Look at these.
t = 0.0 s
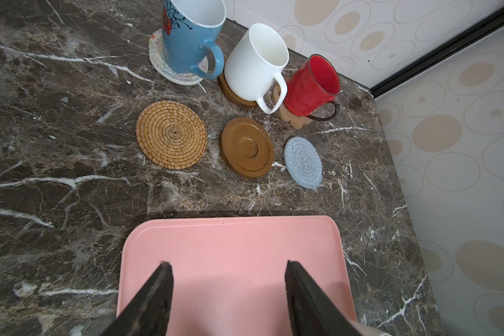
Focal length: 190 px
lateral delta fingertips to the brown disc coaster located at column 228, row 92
0.004 m right
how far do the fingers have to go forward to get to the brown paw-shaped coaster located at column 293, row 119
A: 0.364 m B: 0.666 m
A
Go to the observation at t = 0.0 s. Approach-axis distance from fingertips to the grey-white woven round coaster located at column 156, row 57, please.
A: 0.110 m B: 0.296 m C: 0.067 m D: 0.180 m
B
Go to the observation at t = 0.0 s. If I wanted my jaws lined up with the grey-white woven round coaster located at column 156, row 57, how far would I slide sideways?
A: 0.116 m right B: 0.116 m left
B
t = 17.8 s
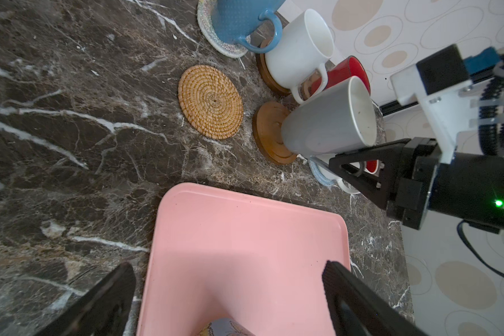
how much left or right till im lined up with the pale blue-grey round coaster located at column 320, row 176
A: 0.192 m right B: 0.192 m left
A
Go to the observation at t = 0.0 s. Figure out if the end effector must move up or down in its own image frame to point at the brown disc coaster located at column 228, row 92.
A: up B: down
A
